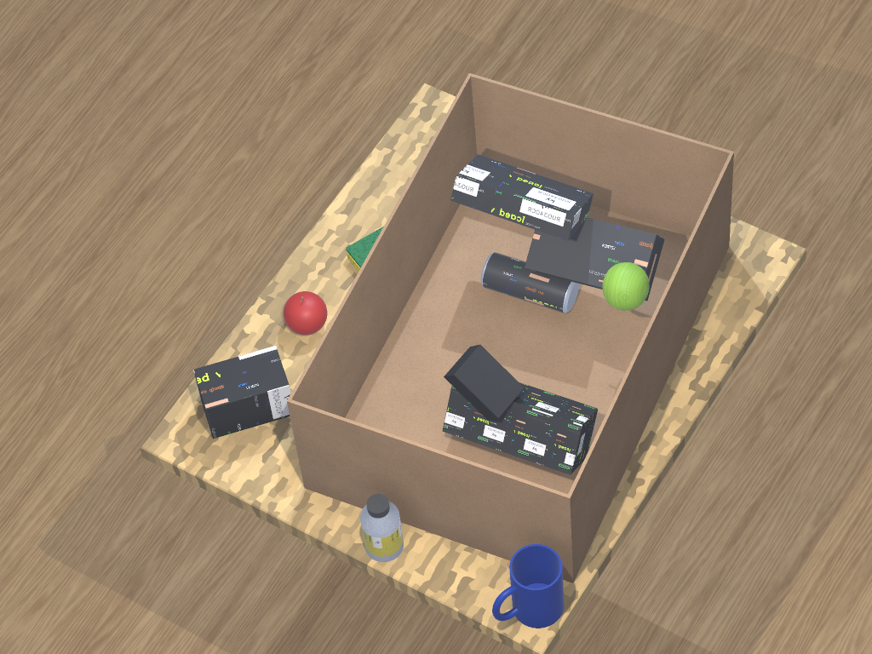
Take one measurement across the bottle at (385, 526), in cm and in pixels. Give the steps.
Real span ≈ 5.2 cm
Endpoints: (362, 530), (400, 525)
Span in the image = √((400 − 362)² + (530 − 525)²) = 38 px
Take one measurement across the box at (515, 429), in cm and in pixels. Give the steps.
Real span ≈ 9.9 cm
Endpoints: (508, 453), (530, 386)
Span in the image = √((530 − 508)² + (453 − 386)²) = 71 px
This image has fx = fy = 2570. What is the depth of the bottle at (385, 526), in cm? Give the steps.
Distance = focal length × real span / span in the image = 2570 × 5.2 / 38 = 351.7 cm
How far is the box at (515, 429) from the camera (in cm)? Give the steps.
Distance = focal length × real span / span in the image = 2570 × 9.9 / 71 = 358.4 cm
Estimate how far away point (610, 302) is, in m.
3.515
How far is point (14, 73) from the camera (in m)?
5.258
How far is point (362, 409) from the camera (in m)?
3.607
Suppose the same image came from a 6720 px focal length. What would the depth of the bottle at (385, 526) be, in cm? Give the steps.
Distance = focal length × real span / span in the image = 6720 × 5.2 / 38 = 919.6 cm
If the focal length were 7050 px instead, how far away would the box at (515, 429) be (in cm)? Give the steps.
Distance = focal length × real span / span in the image = 7050 × 9.9 / 71 = 983.0 cm
